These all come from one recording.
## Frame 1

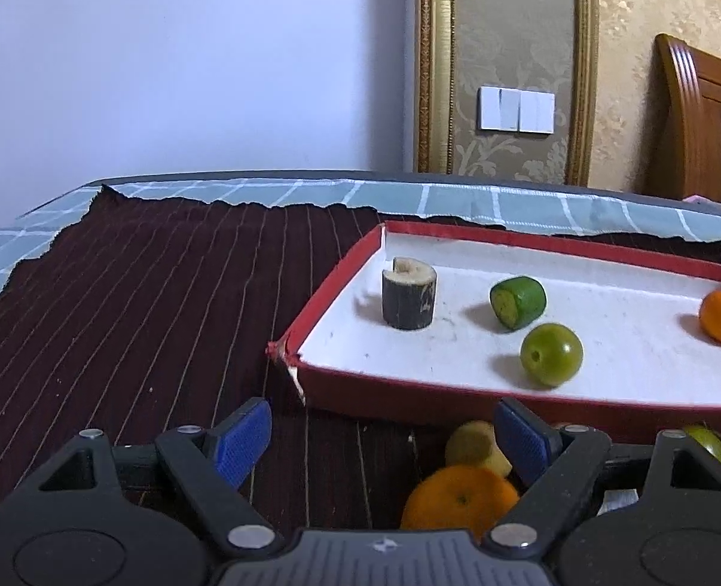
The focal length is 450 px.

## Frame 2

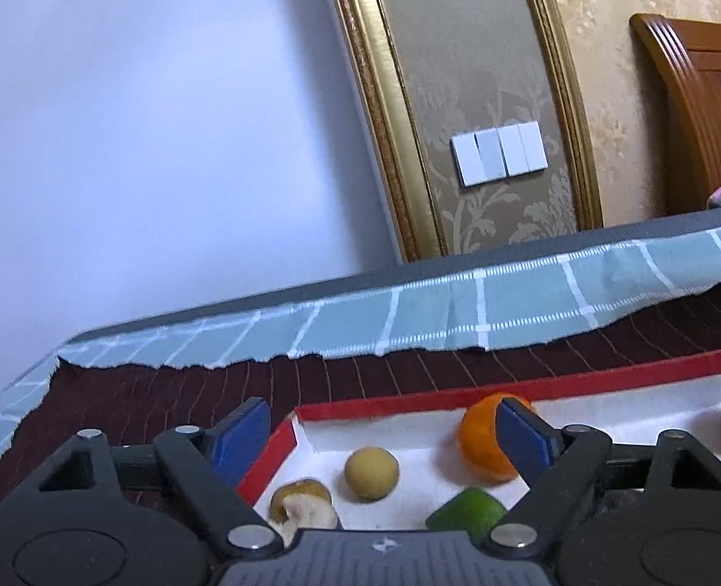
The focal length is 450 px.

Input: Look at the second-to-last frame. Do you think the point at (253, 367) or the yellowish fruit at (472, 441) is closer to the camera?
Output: the yellowish fruit at (472, 441)
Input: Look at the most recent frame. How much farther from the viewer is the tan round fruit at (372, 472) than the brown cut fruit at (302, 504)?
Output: 31 mm
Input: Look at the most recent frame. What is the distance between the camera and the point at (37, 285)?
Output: 863 mm
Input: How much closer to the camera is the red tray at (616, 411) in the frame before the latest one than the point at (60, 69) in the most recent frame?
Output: 564 mm
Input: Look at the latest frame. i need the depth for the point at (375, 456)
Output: 219 mm
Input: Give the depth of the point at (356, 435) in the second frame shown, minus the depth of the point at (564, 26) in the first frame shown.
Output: -511 mm
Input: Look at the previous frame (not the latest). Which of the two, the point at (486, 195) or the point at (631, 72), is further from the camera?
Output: the point at (631, 72)
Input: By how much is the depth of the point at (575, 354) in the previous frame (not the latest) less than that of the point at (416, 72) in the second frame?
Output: 493 mm
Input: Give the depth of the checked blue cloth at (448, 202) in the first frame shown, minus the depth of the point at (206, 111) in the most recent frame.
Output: -253 mm
